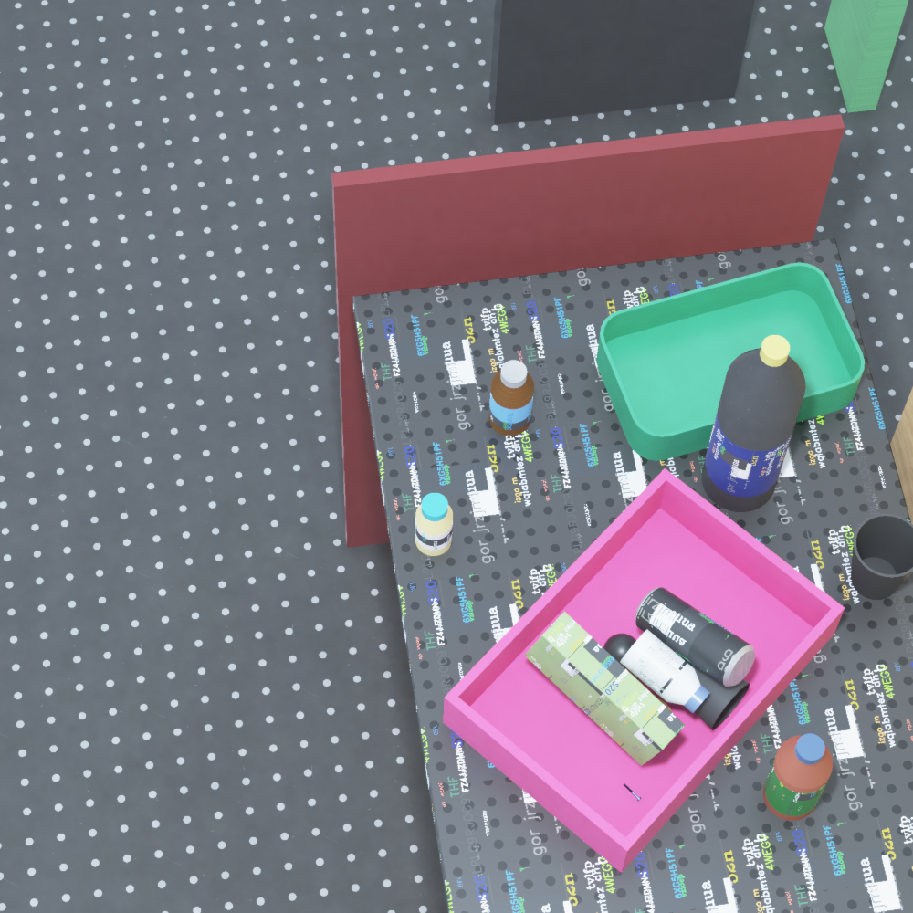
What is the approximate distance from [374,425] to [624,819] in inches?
22.22

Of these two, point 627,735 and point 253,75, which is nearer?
point 627,735

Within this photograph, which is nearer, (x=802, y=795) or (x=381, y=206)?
(x=802, y=795)

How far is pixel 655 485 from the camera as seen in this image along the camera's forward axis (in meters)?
2.774

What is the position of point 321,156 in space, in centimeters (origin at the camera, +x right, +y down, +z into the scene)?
(-22.9, -51.1, 413.1)

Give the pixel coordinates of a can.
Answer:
(695, 636)

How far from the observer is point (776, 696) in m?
2.724

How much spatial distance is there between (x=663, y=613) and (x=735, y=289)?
1.555 ft

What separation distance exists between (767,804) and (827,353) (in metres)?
0.585

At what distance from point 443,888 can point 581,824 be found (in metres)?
0.964

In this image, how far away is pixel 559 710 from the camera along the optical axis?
2.721 m

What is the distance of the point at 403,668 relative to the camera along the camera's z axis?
370.2 centimetres

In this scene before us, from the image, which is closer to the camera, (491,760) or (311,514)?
(491,760)

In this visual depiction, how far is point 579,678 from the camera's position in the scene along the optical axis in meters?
2.616

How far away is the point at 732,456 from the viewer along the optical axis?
2736mm

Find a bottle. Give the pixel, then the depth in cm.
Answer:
(665, 672), 264.1 cm

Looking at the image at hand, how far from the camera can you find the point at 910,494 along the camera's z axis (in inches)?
138.77

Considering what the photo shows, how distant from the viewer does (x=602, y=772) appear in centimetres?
268.9

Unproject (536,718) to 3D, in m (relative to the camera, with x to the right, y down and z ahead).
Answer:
(0.089, 0.294, 2.716)
